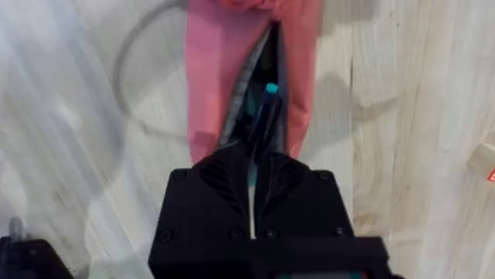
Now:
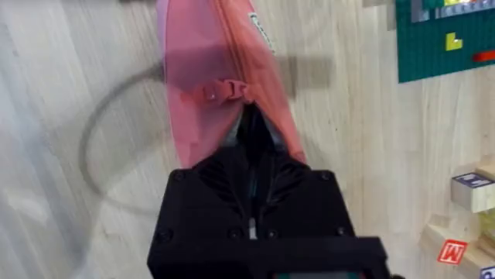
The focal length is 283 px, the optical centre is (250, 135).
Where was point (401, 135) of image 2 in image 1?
[476, 35]
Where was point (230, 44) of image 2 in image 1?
out of view
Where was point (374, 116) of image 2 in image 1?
[447, 9]
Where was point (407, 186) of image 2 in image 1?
[468, 98]
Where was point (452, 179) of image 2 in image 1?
out of view
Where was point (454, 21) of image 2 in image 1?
out of view
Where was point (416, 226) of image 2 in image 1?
[468, 144]
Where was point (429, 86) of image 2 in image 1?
out of view
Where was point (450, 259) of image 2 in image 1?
out of view
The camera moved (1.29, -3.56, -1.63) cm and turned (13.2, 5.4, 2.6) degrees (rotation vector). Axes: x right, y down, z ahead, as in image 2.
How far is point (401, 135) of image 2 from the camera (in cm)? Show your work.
Same point in image 1: (476, 35)
Lens distortion: small
With the camera's turn undone = (476, 35) rotated by (-13.2, -5.4, -2.6) degrees = (422, 100)
Disparity in y = 100 − 135 = -35 px
Pixels from centre = 100 − 135 = -35 px
Depth = (focal length × move down − pixels from centre × move ahead) / disparity = (283 × (-3.56) − (-35) × (-1.63)) / (-35) = (-1007.48 − 57.05) / (-35) = -1064.53 / (-35) = 30.4 cm
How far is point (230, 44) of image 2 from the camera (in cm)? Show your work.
Same point in image 1: out of view, so can't triangulate
Depth ≈ 18.4 cm
